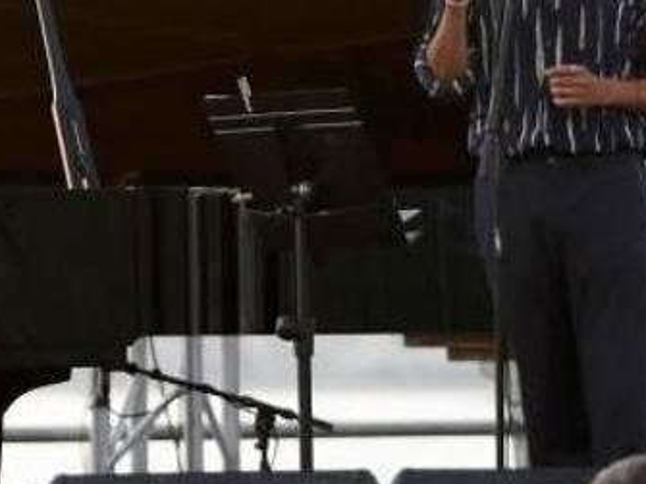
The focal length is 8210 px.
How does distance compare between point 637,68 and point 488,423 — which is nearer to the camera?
point 637,68

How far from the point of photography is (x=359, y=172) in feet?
58.9

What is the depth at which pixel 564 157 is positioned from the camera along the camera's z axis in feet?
55.7

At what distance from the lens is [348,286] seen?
64.6 feet

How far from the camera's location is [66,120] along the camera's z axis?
20.3 metres

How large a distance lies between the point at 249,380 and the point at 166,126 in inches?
459

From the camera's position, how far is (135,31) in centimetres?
2149

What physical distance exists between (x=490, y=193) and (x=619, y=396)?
1.90ft

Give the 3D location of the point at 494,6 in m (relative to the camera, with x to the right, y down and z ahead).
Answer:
(0.36, -0.49, 17.20)

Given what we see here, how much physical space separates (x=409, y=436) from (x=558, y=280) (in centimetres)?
991

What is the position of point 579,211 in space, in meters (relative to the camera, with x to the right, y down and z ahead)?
(0.53, -0.06, 16.91)

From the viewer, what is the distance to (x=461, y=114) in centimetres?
2106

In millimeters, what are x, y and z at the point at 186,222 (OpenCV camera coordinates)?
(-322, -45, 19279)

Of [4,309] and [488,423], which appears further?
[488,423]

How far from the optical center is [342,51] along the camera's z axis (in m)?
21.4

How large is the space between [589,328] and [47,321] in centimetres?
248

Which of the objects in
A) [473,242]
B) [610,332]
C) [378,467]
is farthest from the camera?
[378,467]

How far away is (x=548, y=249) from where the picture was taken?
55.9ft

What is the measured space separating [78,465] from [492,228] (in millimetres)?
13140

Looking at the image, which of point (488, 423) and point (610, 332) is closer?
point (610, 332)

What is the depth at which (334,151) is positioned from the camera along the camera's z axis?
1796cm

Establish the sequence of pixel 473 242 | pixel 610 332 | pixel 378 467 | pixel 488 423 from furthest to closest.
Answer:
pixel 378 467
pixel 488 423
pixel 473 242
pixel 610 332

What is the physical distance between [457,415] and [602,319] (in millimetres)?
12183
